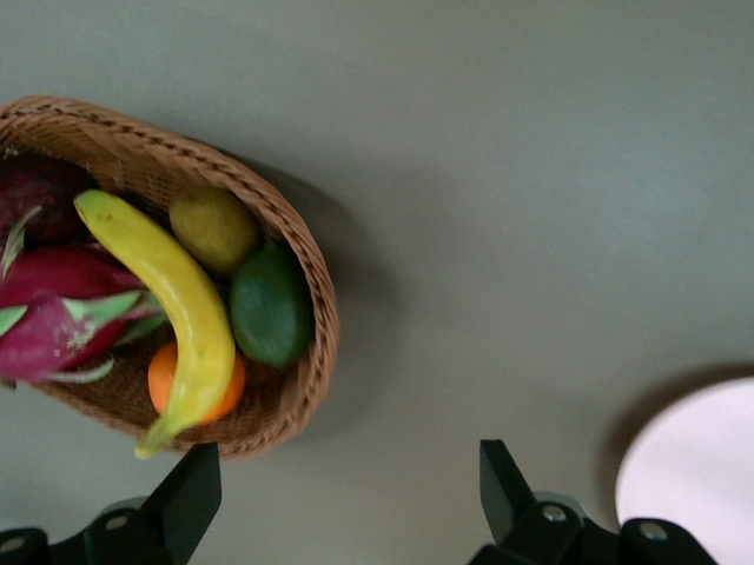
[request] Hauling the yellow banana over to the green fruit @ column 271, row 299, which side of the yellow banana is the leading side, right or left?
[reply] Right.
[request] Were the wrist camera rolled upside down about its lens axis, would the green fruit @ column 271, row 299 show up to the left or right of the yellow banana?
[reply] Left.
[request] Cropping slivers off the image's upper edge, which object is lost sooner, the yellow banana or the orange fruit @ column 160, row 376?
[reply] The yellow banana.
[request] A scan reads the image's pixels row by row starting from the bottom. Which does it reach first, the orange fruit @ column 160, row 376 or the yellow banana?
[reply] The orange fruit.
